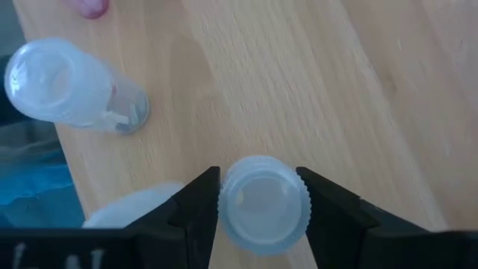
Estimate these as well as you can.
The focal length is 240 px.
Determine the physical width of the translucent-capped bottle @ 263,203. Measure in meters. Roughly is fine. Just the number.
0.03
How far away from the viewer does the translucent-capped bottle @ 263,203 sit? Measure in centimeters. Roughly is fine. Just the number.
8
